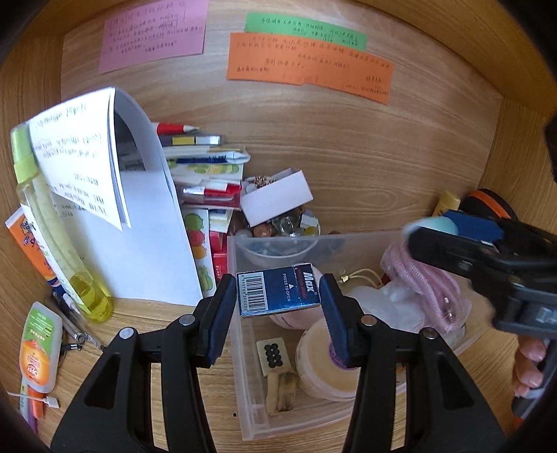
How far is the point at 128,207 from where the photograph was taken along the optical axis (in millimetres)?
135

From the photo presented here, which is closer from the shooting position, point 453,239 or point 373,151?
point 453,239

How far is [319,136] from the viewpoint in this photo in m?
0.252

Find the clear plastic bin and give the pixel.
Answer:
(244, 348)

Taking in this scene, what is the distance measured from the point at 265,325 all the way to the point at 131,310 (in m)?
0.155

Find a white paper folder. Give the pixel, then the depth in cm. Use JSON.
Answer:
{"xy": [139, 227], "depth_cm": 14.6}

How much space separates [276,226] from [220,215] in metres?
0.069

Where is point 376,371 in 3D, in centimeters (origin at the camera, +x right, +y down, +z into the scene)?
(3.0, 4.5, 5.0)

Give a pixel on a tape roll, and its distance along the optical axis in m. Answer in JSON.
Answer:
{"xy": [327, 366], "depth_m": 0.111}

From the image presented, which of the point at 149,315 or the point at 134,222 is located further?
the point at 149,315

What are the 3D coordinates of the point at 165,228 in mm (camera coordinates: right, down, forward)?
(-88, 2, 149)

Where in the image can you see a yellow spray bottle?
(59, 237)

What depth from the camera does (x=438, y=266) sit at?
86 millimetres

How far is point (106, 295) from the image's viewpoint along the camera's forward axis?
0.183 metres

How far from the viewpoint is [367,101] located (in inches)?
8.92

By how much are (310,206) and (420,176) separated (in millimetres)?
205

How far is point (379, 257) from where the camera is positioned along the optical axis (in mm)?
245

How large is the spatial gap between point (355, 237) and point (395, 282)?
64 mm

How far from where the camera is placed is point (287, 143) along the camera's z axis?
25.3cm

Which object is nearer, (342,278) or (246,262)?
(246,262)

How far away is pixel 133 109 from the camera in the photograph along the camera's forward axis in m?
0.072
